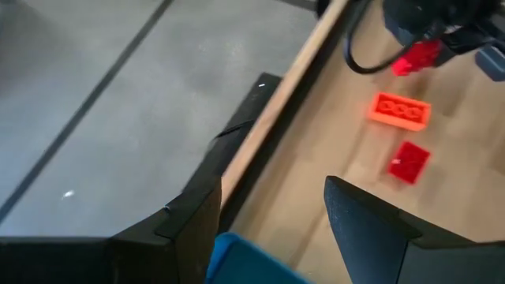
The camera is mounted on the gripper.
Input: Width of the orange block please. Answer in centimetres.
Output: approx. 3.8 centimeters
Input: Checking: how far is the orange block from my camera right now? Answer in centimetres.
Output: approx. 32.5 centimeters
